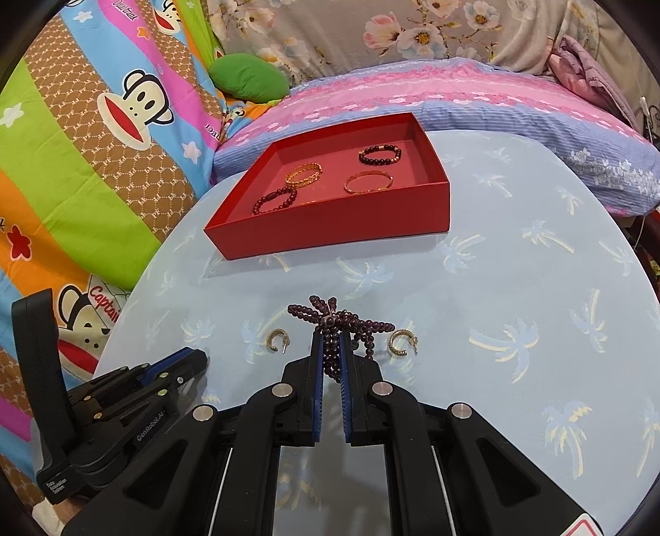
I'd like the distance from the camera to the point at 209,255. A rough figure will do. Tell me briefly.
Answer:
Approximately 302 mm.
How much farther off is the pink-and-blue striped pillow @ 474,95 than the shallow red box @ 330,225? A rough figure will do. Tell me briefly.
Answer:
About 173 mm further away.
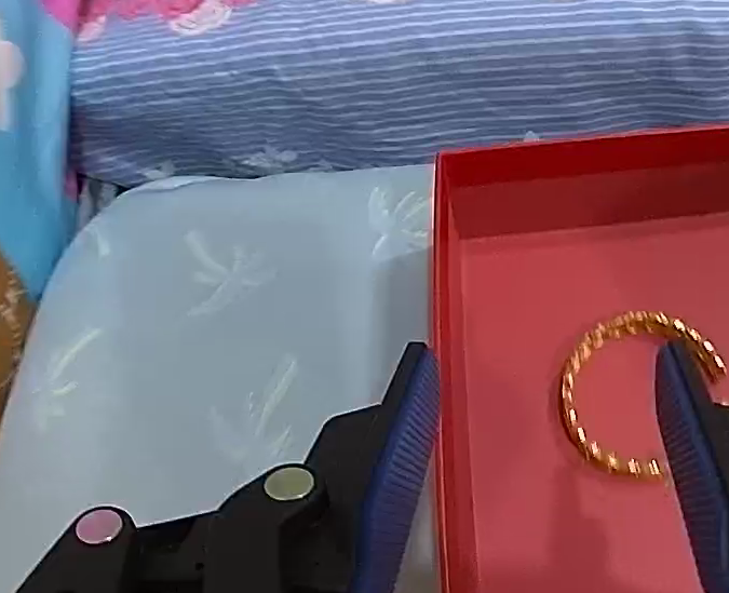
I'd like the distance from the camera to the point at 508,67. A rough figure will do. Tell me briefly.
Answer:
Approximately 286 mm.
How much farther off is the point at 49,522 than the point at 726,362? A rough figure will do. Tell me briefly.
Answer:
About 32 mm further away.
